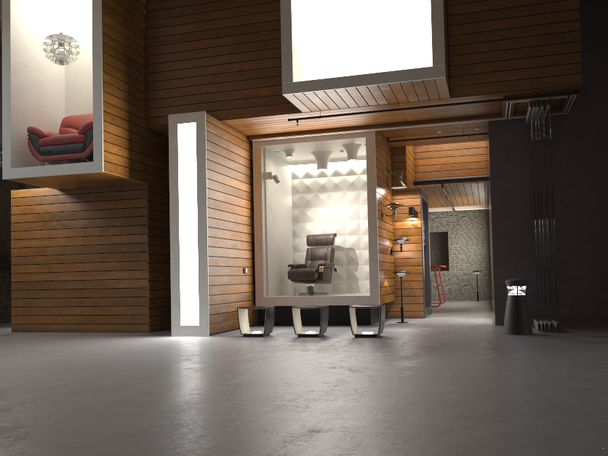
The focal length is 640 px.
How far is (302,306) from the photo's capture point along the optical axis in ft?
27.7

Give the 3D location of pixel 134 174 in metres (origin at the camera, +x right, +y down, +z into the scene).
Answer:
(-2.44, -0.77, 9.30)

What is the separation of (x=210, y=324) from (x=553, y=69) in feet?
18.2

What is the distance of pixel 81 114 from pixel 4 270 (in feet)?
15.3

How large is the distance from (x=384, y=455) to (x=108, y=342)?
237 inches

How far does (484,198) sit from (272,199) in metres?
6.30

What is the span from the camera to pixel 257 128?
9.91m

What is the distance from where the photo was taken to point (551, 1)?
8.23 metres

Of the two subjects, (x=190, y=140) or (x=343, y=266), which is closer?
(x=190, y=140)

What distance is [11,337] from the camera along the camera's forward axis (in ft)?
30.2

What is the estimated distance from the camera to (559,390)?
4.15m

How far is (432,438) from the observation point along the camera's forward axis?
9.83ft

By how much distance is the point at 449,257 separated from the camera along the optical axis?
745 inches

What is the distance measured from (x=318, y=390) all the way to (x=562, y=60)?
587 centimetres

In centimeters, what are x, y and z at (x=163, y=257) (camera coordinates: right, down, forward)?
(-219, 46, 998)

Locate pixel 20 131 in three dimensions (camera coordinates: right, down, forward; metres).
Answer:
(-4.03, -1.37, 9.14)

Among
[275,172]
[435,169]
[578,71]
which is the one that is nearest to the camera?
[578,71]

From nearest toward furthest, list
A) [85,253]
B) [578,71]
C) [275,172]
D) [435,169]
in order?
[578,71] → [85,253] → [275,172] → [435,169]

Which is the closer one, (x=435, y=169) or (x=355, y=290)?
(x=355, y=290)

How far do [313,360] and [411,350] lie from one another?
1205mm

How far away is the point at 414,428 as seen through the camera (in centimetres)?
320

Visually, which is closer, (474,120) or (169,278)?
(474,120)

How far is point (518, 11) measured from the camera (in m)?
8.32
